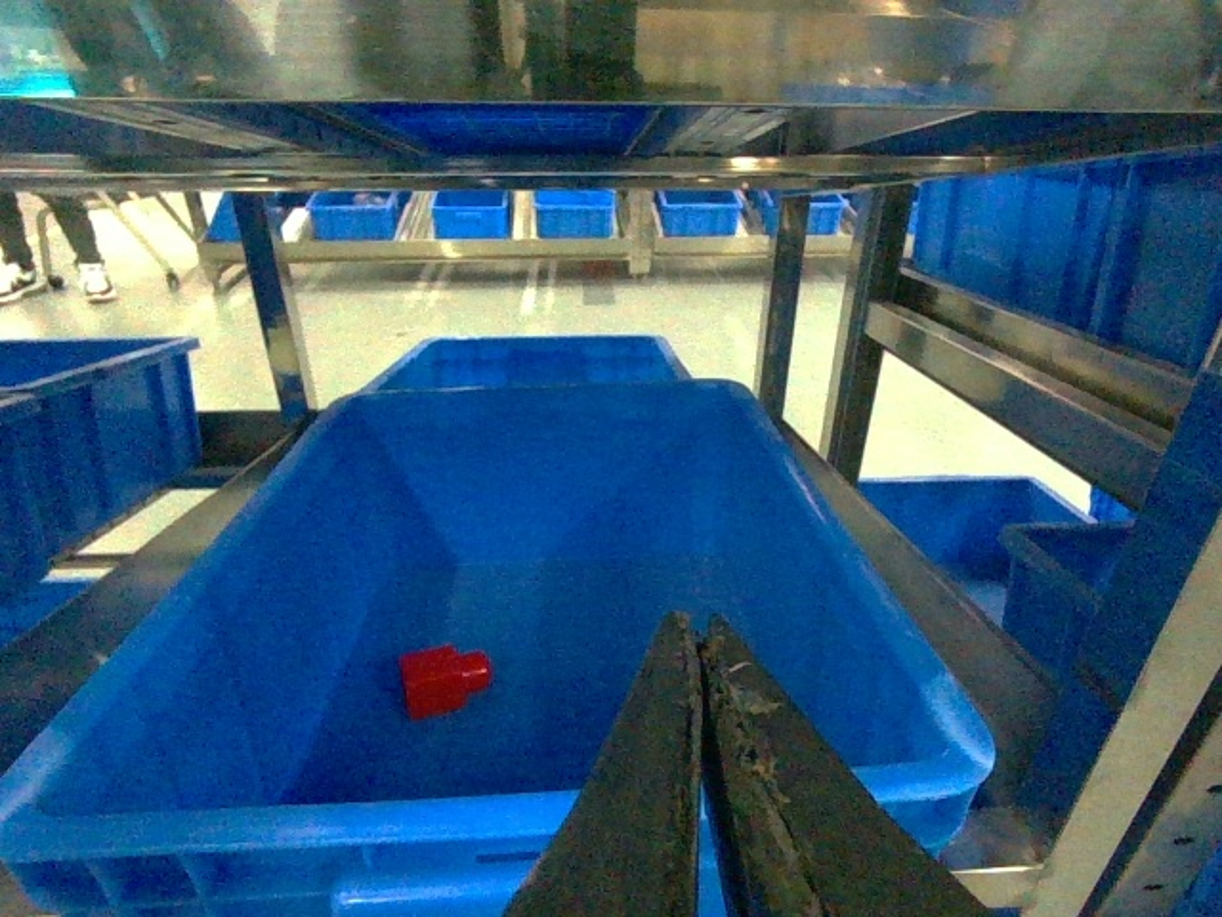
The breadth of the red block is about 0.06 metres.
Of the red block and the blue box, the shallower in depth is the blue box.
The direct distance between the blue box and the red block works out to 0.29 metres.
